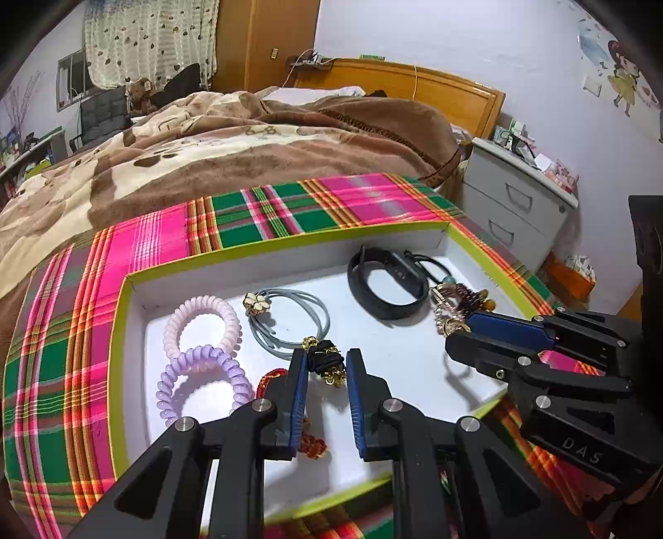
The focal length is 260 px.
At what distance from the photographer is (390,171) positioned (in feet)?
1.864

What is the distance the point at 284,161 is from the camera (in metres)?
0.516

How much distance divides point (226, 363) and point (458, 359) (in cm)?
12.7

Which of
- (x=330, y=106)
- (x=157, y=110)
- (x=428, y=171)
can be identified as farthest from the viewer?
(x=157, y=110)

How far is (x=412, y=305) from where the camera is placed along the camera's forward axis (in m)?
0.166

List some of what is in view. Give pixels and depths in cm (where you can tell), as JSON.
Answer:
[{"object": "red charm", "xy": [269, 379]}, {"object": "brown blanket", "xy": [249, 145], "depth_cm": 56.2}, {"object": "white drawer cabinet", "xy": [514, 207], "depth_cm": 62.7}, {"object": "flower", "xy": [257, 304], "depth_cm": 15.2}, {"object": "black band", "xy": [388, 286]}]

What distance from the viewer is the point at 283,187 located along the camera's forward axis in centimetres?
29.7

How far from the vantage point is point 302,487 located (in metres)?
0.096

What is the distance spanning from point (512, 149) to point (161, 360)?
3.795 feet

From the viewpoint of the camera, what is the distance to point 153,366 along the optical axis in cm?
12.6

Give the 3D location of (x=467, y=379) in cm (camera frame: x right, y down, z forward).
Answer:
(9.4, 6.0, 14.6)

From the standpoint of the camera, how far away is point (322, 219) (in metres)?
0.253

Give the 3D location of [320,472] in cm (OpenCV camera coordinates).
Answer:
(-0.4, 9.0, 10.2)

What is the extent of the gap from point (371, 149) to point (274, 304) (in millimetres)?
667

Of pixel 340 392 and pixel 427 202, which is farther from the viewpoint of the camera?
pixel 427 202

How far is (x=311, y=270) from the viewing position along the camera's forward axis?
19.2cm

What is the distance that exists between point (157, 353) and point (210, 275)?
6.4cm

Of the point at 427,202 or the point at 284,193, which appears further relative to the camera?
the point at 427,202
